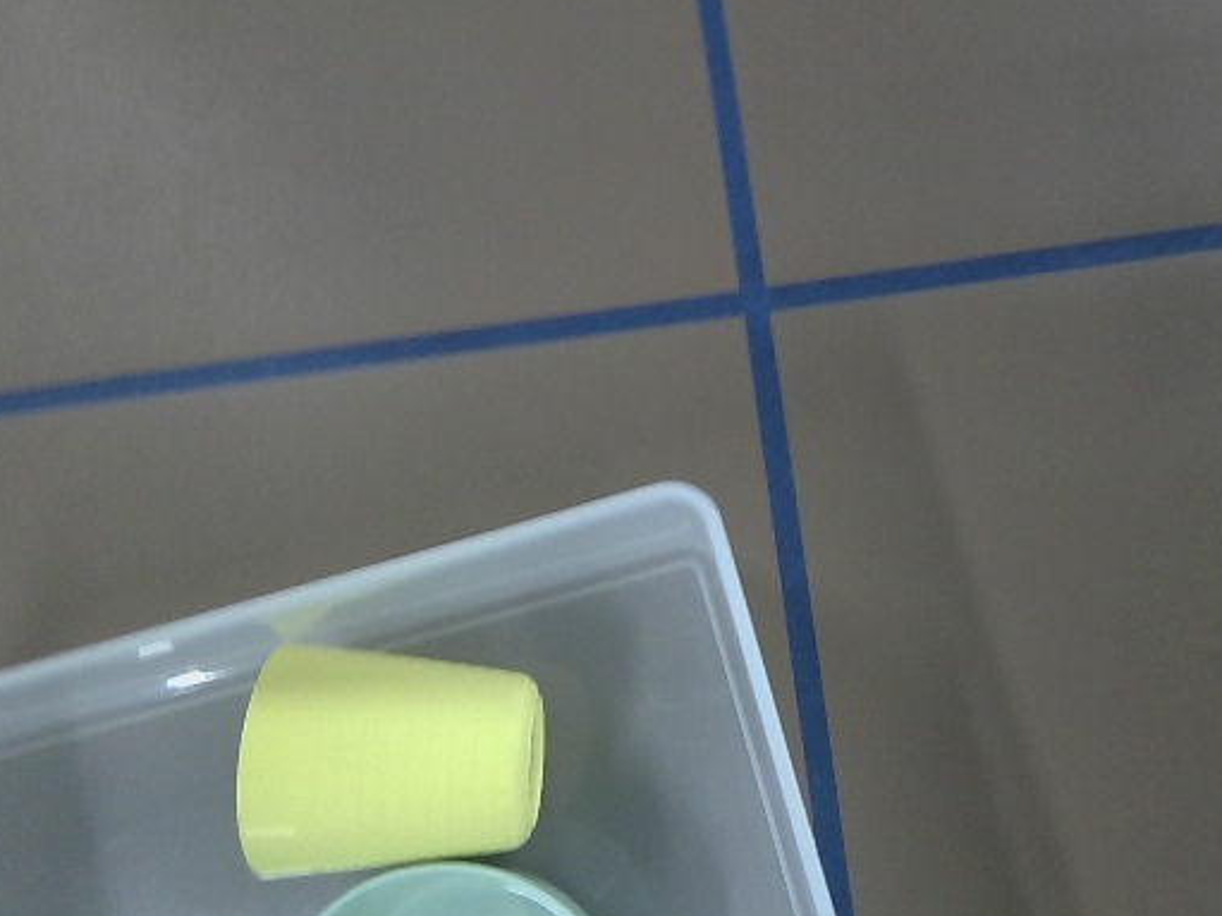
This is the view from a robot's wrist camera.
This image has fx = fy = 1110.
<question>Is the width of the yellow cup over 0.03 m? Write 1 for yes and 0 for no.</question>
<answer>1</answer>
<question>answer left or right: which way must the yellow cup move to be horizontally centred in the image?</question>
<answer>right</answer>
